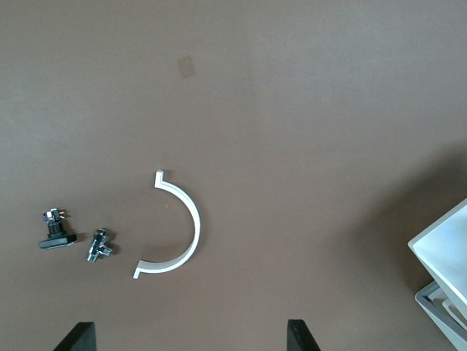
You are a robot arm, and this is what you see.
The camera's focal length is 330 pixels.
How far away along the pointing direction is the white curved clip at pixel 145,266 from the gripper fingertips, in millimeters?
403 mm
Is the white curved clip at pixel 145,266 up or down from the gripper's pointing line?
down
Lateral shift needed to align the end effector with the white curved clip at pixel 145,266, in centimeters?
11.1 cm left
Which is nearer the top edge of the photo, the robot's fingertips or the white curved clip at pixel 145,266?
the white curved clip at pixel 145,266
